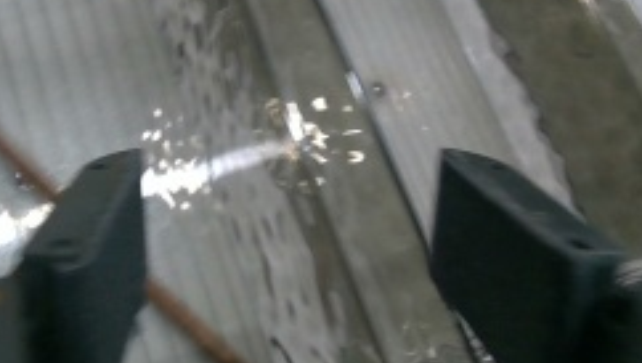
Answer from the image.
As for point (518, 120) and the thin brown chopstick near (1, 141), the farther away is point (518, 120).
From where the picture was taken, point (587, 99) is about 0.299 m away.
Point (274, 120) is more remote from the camera than point (523, 303) by 0.109 m.
Seen from the camera, point (515, 237) lies at a depth of 0.083 m.
The estimated depth of point (94, 279) from the camera is 0.068 m.
